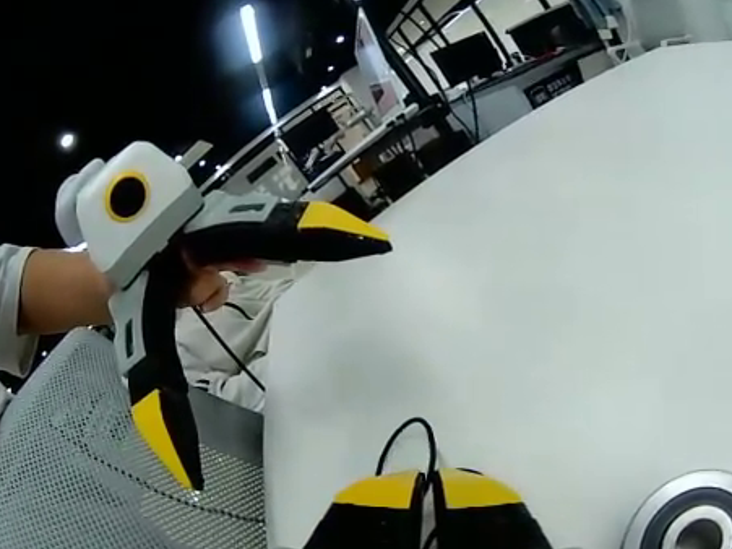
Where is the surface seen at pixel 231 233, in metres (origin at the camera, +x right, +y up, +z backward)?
(-0.079, 0.025, -0.189)

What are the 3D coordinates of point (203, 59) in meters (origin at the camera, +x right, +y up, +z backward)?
(-1.702, 2.162, -2.666)

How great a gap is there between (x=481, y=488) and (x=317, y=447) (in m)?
0.135

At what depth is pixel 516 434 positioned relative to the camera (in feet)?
0.378

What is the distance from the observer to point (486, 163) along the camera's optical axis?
1.466ft

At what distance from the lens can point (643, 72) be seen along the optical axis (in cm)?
40.8

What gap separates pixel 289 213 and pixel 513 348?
13.6 cm

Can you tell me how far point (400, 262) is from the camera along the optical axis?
0.342 m

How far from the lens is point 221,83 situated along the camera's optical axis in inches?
127.64

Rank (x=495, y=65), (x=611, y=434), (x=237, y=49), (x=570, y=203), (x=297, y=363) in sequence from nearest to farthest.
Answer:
(x=611, y=434) < (x=570, y=203) < (x=297, y=363) < (x=495, y=65) < (x=237, y=49)

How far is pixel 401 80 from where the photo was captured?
0.666m

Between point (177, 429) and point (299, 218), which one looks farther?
point (299, 218)

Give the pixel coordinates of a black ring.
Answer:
(411, 440)

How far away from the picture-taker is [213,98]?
11.091 ft

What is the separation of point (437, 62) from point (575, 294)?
263.9 centimetres

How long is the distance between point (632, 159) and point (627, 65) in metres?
0.638

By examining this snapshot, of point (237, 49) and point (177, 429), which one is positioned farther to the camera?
point (237, 49)

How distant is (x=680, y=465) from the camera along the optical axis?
59 millimetres
